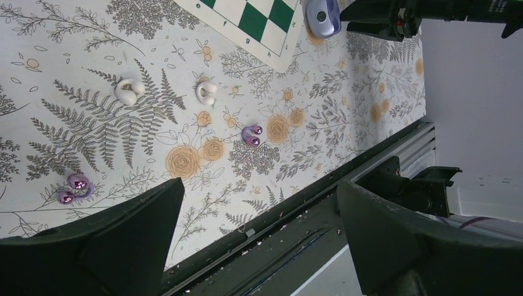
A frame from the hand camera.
### What's the z-distance of the purple earbud located at (79, 182) from the camera, in metres? Use a full sentence.
The camera sees the purple earbud located at (79, 182) at a depth of 0.238 metres.

### How much is the width of the white earbud located at (127, 95), in metres? Use a full sentence.
A gripper closing on the white earbud located at (127, 95) needs an opening of about 0.022 metres.

### Now find how far the white earbud located at (127, 95) is from the purple earbud located at (79, 182). (in metres) Use a full sentence.
distance from the purple earbud located at (79, 182) to the white earbud located at (127, 95) is roughly 0.091 metres

